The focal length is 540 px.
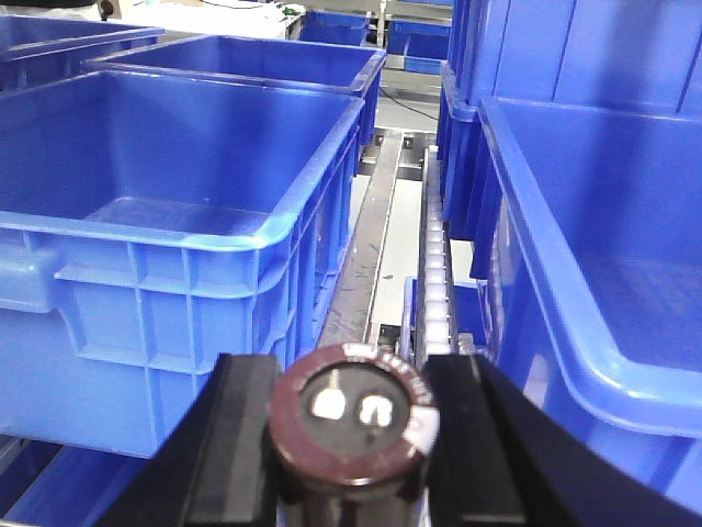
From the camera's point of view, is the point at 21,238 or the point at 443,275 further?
the point at 443,275

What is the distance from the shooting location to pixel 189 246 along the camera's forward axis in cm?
24.7

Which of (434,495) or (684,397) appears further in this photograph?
(684,397)

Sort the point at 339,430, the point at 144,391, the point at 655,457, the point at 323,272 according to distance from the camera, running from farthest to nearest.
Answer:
the point at 323,272
the point at 144,391
the point at 655,457
the point at 339,430

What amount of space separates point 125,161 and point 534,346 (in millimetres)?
560

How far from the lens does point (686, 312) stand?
21.38 inches

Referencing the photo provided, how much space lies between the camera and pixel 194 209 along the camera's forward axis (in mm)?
682

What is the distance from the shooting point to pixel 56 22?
1002 millimetres

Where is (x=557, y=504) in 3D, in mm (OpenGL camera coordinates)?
(25, -32, -67)

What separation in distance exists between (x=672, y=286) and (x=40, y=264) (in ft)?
1.92

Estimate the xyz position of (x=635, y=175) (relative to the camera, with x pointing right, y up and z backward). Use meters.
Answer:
(0.308, 0.076, -0.594)

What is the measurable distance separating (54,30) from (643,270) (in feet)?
3.45

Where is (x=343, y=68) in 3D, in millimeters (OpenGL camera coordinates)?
(-15, 331, -1017)

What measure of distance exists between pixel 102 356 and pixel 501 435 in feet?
0.84

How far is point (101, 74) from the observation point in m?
0.61

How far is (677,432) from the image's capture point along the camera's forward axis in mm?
183

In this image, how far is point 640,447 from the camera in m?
0.20

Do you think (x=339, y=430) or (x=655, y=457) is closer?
(x=339, y=430)

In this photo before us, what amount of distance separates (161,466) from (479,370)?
2.27 inches

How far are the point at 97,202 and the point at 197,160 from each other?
126mm

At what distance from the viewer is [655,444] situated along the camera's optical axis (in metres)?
0.20

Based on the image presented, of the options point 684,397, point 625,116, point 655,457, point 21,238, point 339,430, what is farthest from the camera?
point 625,116

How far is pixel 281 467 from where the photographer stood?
0.266 ft
